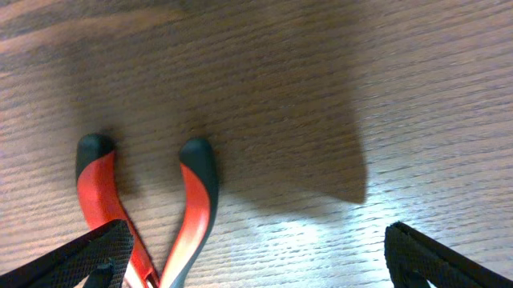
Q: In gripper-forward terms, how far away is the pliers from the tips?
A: 0.014 meters.
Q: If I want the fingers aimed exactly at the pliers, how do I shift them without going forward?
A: Left: 0.064 meters; up: 0.004 meters.
